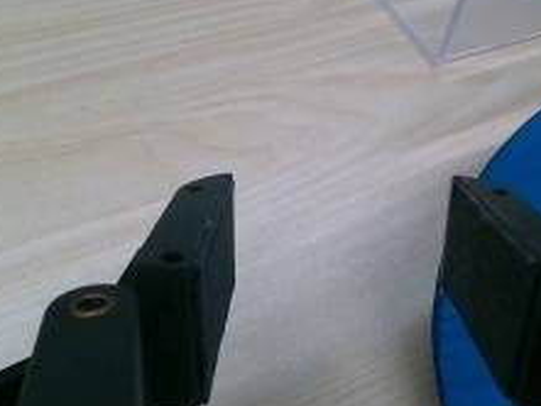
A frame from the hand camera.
Is the camera closer to the spot at pixel [209, 145] than to the spot at pixel [510, 311]? No.
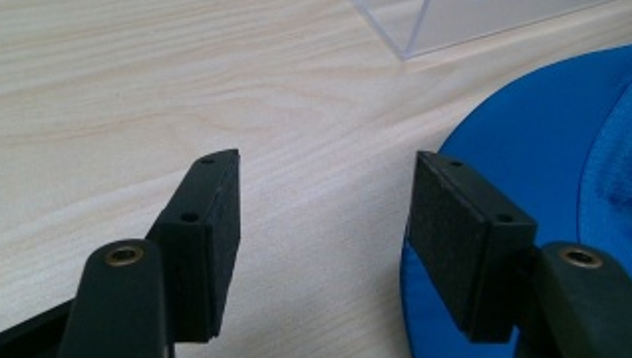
Is the camera closer to the spot at pixel [207, 18] than to the spot at pixel [507, 255]? No.
